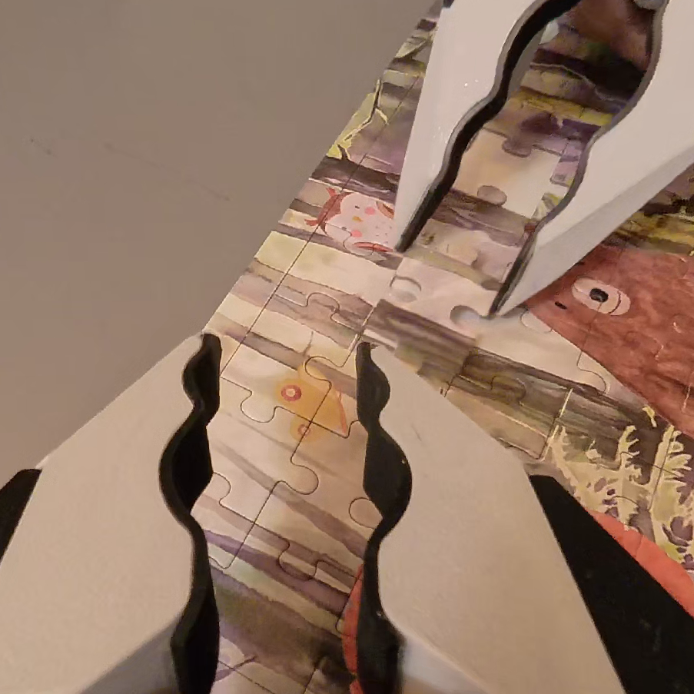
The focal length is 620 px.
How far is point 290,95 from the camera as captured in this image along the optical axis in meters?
0.249

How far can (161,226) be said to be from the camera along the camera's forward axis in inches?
8.33

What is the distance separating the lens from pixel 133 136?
232mm

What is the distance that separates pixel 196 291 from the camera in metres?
0.199

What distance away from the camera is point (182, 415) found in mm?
103

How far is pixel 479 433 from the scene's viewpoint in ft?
0.342

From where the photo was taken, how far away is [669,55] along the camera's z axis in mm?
164
